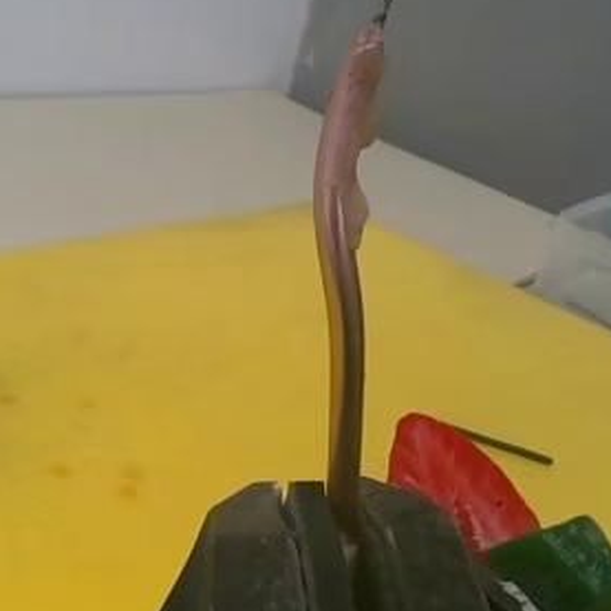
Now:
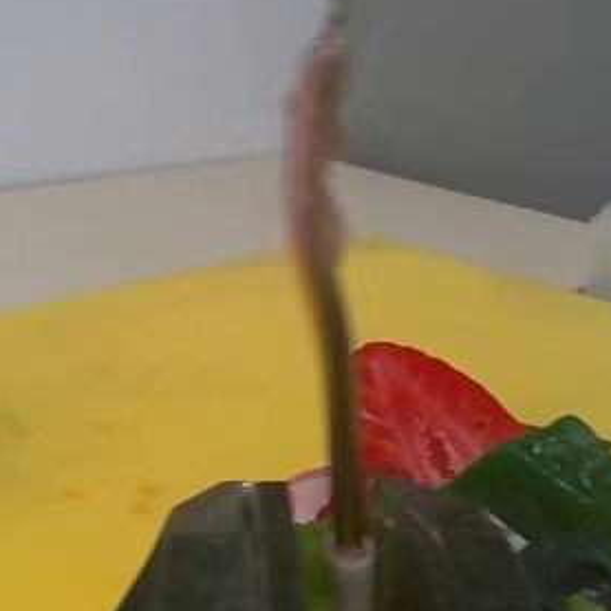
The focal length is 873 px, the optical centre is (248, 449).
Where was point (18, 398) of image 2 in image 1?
[1, 358]
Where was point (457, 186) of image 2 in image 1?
[414, 146]
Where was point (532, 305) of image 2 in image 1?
[484, 301]
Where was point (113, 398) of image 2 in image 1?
[94, 367]
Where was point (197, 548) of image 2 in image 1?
on the gripper
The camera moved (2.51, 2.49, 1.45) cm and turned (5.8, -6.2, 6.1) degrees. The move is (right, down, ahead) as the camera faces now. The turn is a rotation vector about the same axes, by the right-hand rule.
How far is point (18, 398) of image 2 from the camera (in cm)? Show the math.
Match in image 1: (1, 358)
Lens distortion: small
Without the rotation = (1, 358) rotated by (-5.8, 6.2, -6.1) degrees = (98, 469)
Disparity in x = 98 - 18 = 80 px
Pixels from centre = 98 - 248 = -150 px
Depth = (focal length * move right - pixels from centre * move ahead) / disparity = (873 * 2.51 - (-150) * 1.45) / 80 = (2191.23 - (-217.5)) / 80 = 2408.73 / 80 = 30.1 cm
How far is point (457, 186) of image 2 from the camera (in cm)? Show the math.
Match in image 1: (414, 146)
Lens distortion: small
Without the rotation = (414, 146) rotated by (-5.8, 6.2, -6.1) degrees = (479, 215)
Disparity in y = 215 - 186 = 29 px
Pixels from centre = 215 - 449 = -234 px
Depth = (focal length * move down - pixels from centre * move ahead) / disparity = (873 * 2.49 - (-234) * 1.45) / 29 = (2173.77 - (-339.3)) / 29 = 2513.07 / 29 = 86.7 cm
